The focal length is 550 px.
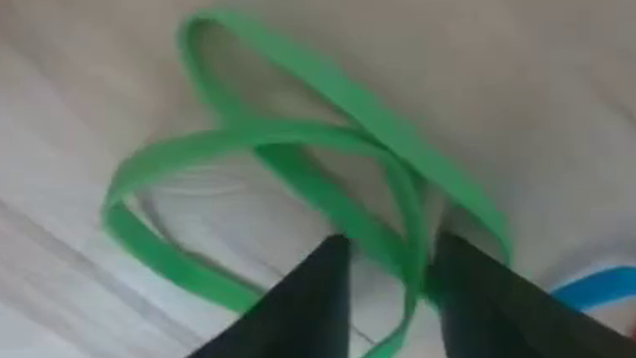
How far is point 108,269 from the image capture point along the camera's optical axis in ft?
0.38

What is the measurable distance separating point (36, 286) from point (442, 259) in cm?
8.5

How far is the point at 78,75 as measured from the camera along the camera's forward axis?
0.10 metres

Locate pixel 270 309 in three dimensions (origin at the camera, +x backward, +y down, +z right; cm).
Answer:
(-7.1, 1.7, -0.6)

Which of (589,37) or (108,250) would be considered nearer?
(589,37)

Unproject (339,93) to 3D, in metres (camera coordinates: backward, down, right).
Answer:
(-0.090, -0.014, 0.004)

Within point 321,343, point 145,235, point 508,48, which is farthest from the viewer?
point 145,235

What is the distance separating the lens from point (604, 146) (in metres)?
0.09

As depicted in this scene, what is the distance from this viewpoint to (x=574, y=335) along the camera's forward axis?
0.210ft

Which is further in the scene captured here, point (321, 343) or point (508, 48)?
point (508, 48)

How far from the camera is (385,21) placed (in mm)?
85

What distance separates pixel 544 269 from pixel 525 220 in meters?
0.01

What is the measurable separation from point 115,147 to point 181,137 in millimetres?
13

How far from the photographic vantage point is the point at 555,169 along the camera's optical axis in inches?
3.65

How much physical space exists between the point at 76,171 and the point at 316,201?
0.149 ft

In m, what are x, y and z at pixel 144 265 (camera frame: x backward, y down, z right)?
(-0.113, 0.017, -0.035)

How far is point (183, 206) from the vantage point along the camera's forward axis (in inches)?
4.14

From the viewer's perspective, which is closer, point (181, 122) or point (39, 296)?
point (181, 122)

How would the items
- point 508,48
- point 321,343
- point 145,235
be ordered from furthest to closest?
point 145,235
point 508,48
point 321,343

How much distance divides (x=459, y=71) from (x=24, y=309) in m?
0.10

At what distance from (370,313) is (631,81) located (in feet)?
0.21

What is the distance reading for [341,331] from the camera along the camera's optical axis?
0.08 metres

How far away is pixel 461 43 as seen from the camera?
8.5 cm
